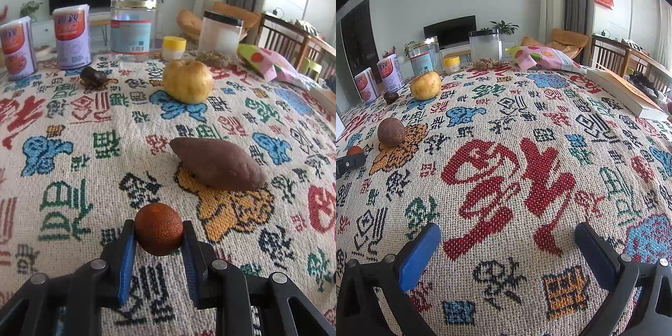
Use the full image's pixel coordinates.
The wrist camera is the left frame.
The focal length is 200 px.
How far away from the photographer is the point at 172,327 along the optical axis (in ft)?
0.312

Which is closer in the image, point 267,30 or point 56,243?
point 56,243

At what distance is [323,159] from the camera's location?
22.7cm

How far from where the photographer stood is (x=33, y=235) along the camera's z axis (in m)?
0.120

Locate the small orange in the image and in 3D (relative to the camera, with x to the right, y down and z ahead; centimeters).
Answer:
(158, 233), at (-0.4, 3.3, 9.7)

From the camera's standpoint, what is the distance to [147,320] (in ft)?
0.318

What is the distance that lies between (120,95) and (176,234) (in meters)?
0.209

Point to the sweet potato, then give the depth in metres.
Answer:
(217, 163), 0.150 metres

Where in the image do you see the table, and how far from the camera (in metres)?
(81, 142), 0.187 metres

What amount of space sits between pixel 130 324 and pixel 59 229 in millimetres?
84

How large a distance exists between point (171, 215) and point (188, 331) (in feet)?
0.256

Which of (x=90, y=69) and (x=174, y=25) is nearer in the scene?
(x=90, y=69)

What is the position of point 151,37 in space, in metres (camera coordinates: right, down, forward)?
(-0.028, -0.245, 0.318)

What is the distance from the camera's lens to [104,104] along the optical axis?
0.233 meters

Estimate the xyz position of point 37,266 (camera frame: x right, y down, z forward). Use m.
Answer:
(-0.091, 0.068, 0.106)

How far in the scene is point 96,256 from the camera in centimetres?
12.0

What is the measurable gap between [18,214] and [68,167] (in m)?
0.063

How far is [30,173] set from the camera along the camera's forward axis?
0.155 metres

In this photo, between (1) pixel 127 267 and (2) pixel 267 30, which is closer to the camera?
(1) pixel 127 267

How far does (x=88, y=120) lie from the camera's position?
0.212 metres
